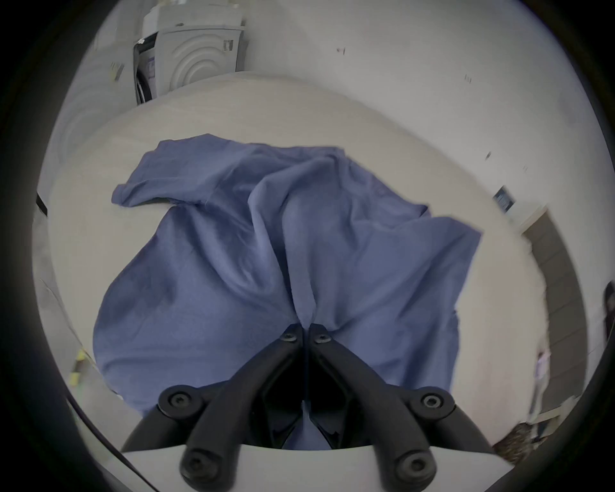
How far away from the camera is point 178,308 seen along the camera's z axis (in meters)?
0.137

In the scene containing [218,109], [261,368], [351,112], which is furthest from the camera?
[351,112]

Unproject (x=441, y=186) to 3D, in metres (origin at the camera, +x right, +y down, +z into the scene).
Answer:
(0.392, -0.176, 0.420)

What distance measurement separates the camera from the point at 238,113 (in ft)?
1.111

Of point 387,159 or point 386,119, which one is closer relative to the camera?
point 387,159

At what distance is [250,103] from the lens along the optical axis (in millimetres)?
396

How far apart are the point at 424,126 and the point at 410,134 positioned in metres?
0.097

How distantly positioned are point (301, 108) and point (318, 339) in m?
0.589

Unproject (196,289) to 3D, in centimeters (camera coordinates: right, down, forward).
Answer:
(-10.3, 4.0, 14.5)

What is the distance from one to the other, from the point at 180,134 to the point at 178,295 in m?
0.321

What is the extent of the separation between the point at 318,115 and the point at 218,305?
0.533 metres

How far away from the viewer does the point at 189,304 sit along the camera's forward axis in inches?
5.51

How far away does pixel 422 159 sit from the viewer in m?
0.500

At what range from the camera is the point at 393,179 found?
12.96 inches

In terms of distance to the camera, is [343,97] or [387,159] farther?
[343,97]

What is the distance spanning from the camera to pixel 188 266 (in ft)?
0.498

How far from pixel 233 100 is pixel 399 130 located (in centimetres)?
74.5

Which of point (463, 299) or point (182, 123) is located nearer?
point (463, 299)

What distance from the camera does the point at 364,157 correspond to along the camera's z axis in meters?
0.343

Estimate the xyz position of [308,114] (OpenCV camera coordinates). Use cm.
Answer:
(0.1, -36.7, 41.8)

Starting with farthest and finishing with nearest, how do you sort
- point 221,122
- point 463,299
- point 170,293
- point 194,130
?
point 221,122 > point 194,130 > point 463,299 > point 170,293

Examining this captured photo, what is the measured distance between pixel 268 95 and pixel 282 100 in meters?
0.071

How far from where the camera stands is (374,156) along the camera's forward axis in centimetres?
36.2
